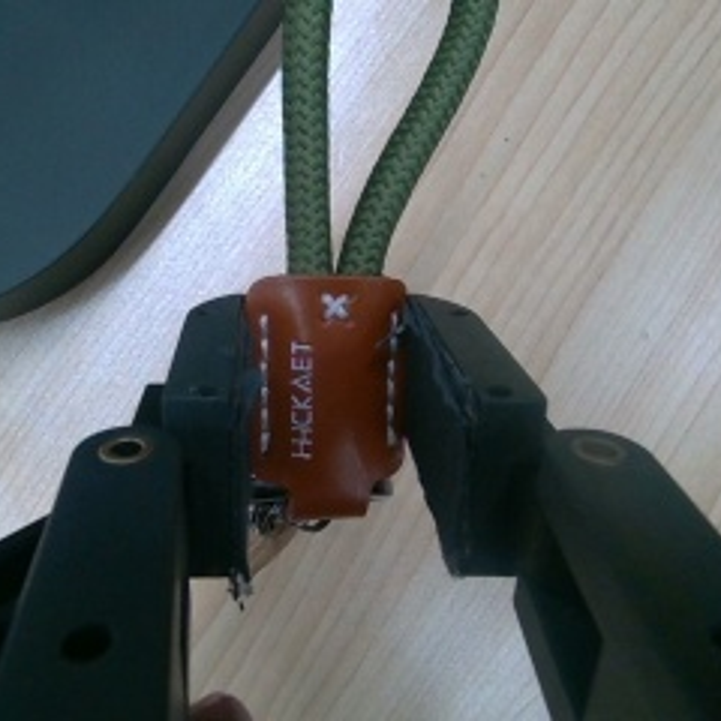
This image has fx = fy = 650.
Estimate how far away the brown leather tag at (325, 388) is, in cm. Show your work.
Actual size: about 3.7 cm
Edge pixels: (325, 277), (325, 518)
Size in pixels = 518 - 277 = 241 px
Depth = focal length * actual size / size in pixels = 650 * 3.7 / 241 = 10.0 cm
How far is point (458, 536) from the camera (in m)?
0.08
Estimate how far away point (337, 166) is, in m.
0.20
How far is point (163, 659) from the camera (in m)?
0.05
